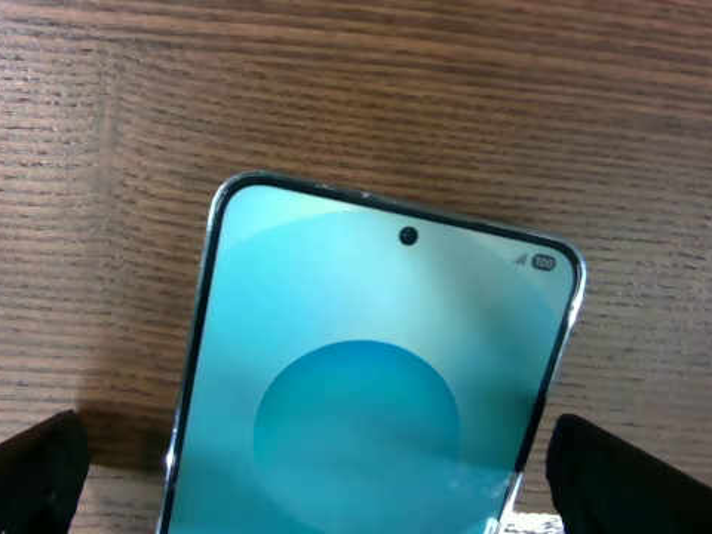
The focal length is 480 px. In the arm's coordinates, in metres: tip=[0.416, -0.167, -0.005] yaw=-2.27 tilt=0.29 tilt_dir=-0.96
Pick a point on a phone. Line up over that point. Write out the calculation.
Phone: pixel (386, 312)
Where the gripper would land: (320, 438)
Error right in the image: about 0.012 m
Error up in the image: about 0.026 m
Image right, in the arm's axes = (cos(yaw), sin(yaw)) = (cos(-2.27), sin(-2.27)) = (-0.644, -0.765)
Image up, in the arm's axes = (-sin(yaw), cos(yaw)) = (0.765, -0.644)
Move = error right * image right + error up * image up = 0.012 * (-0.644, -0.765) + 0.026 * (0.765, -0.644) = (0.012, -0.026) m
Goal = tip + move = (0.416, -0.167) + (0.012, -0.026) = (0.428, -0.193) m
Length of the move = sqrt(0.012^2 + (-0.026)^2) = 0.029 m
Lined up already (within 0.02 m)? 0.029 >= 0.02, so no
